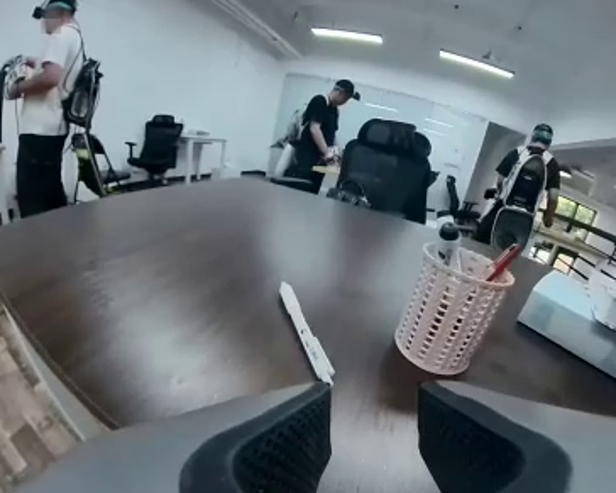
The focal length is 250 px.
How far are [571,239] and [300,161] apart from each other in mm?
2882

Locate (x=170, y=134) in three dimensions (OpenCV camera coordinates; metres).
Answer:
(-1.811, -1.411, 3.123)

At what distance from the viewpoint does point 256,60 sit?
171.44 inches

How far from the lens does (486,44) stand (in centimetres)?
290.1

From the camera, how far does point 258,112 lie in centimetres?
490.8

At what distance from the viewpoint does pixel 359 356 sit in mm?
209

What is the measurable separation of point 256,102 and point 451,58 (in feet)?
11.825

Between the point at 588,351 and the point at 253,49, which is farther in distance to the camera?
the point at 253,49

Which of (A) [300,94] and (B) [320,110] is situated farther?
(A) [300,94]

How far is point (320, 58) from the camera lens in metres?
4.711

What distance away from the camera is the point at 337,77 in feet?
15.374

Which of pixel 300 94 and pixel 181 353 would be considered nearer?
pixel 181 353

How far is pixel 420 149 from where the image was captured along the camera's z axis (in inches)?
48.97

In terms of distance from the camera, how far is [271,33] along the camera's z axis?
394.1 centimetres

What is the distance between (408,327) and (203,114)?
4566mm

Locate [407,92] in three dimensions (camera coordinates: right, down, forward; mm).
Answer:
(1755, -3012, 4242)

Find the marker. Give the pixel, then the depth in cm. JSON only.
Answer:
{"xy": [307, 334], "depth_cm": 21.8}

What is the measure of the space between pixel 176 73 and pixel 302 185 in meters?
3.331
